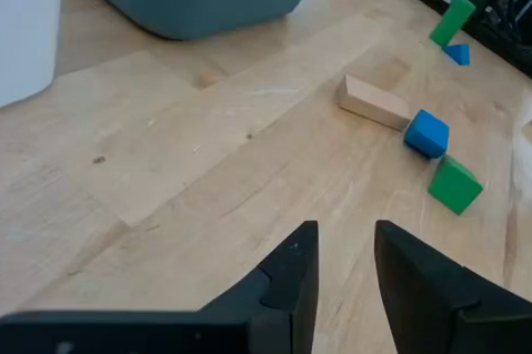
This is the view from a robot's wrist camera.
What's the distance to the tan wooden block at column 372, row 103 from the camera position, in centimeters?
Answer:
about 29 centimeters
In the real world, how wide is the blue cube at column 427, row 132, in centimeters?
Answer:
about 3 centimeters
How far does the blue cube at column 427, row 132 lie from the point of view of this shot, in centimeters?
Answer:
about 28 centimeters
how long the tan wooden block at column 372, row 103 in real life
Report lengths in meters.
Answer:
about 0.06 meters
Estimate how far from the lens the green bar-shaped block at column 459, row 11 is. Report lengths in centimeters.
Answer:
about 48 centimeters
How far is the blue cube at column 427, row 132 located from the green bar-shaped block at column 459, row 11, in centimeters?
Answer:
about 29 centimeters
